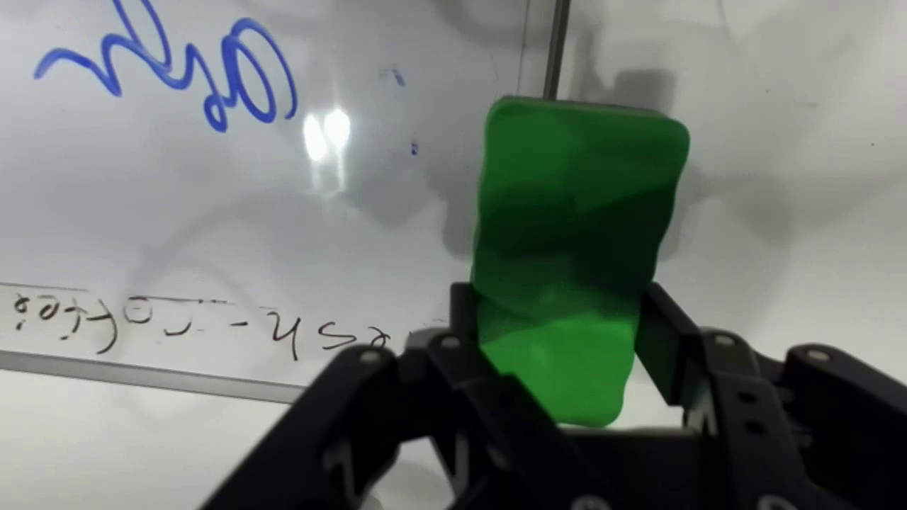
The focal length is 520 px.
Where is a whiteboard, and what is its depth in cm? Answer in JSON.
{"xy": [283, 233], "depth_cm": 25.9}
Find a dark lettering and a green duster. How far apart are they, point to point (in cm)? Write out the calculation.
Dark lettering: pixel (241, 324), depth ≈ 28.3 cm
Green duster: pixel (577, 178), depth ≈ 14.3 cm
Difference in the image plane ≈ 16.2 cm
Depth difference = 28.3 - 14.3 = 14.0 cm
Distance = sqrt(difference in the image plane^2 + depth difference^2) = sqrt(16.2^2 + 14.0^2) = 21.4 cm
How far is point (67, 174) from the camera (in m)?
0.256
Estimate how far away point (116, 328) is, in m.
0.291
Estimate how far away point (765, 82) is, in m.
0.219
